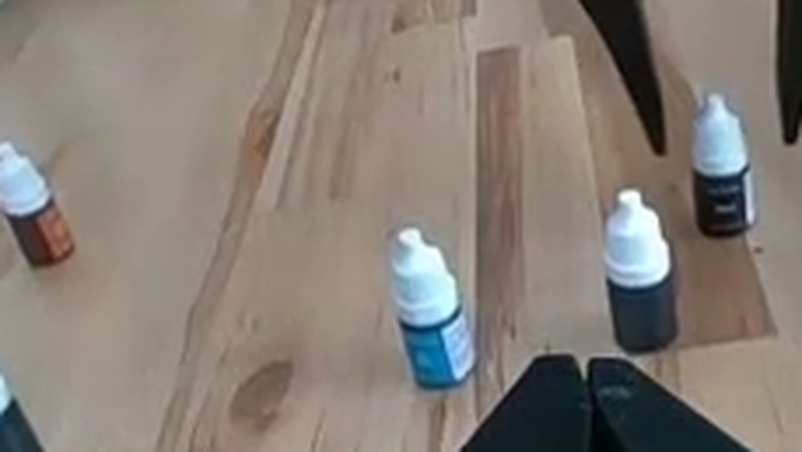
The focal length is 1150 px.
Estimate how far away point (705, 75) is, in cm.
46.7
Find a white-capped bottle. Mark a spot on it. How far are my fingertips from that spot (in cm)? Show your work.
Where the fingertips would meet: pixel (575, 403), depth ≈ 10.9 cm
White-capped bottle: pixel (432, 310), depth ≈ 32.3 cm
Forward = object depth - fingertip depth = 32.3 - 10.9 = 21.4 cm
Right of the fingertips ≈ -1.9 cm
Down from the fingertips ≈ 1.0 cm
Total distance = √(forward² + right² + down²) = √(21.4² + (-1.9)² + 1.0²) = 21.5 cm
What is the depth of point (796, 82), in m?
0.343
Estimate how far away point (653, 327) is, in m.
0.327
